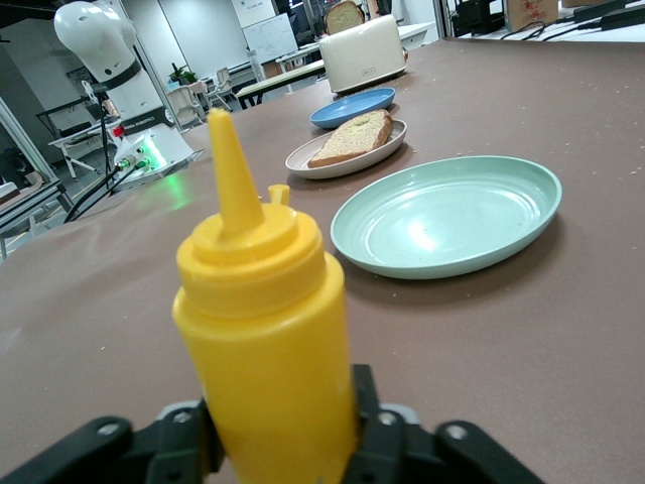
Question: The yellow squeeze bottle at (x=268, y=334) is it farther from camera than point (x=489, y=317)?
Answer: no

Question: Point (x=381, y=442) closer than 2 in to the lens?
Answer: no

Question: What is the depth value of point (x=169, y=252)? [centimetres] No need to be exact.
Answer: Around 52 cm.

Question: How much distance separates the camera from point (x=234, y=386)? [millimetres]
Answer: 101 mm, roughly.

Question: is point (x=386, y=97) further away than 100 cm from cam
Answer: no

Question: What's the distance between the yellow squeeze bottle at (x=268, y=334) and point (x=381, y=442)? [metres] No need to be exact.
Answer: The distance is about 0.04 m.

